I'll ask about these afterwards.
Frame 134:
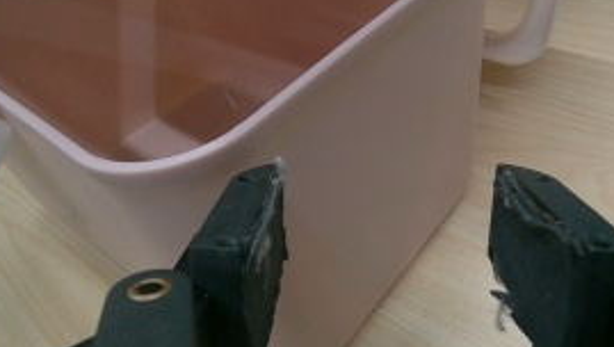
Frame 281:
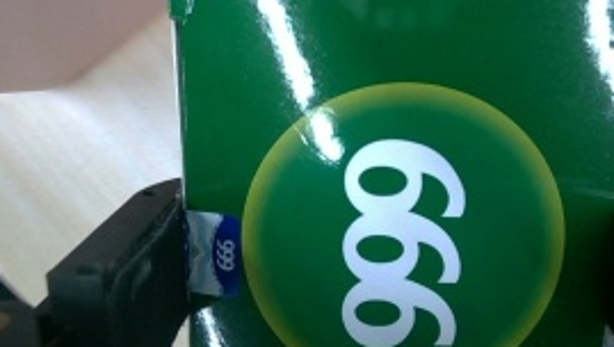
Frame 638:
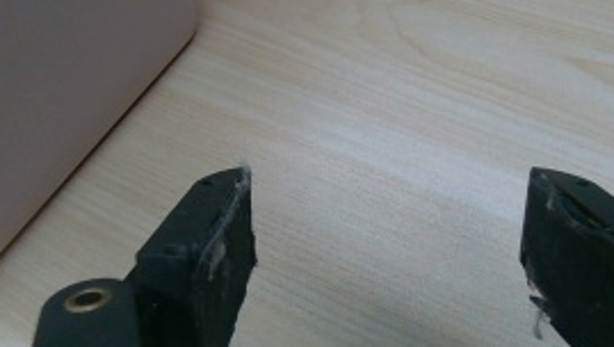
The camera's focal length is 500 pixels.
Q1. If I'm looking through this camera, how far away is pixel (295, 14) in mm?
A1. 200 millimetres

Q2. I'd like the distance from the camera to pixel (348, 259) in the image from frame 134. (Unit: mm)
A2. 169 millimetres

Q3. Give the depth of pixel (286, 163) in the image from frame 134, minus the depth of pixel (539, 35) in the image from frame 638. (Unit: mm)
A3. -76 millimetres

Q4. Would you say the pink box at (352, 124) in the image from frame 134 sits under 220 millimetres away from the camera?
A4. yes

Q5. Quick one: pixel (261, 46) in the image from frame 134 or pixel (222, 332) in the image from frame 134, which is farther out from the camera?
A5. pixel (261, 46) in the image from frame 134

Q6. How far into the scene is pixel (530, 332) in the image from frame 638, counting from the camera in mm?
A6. 128 millimetres

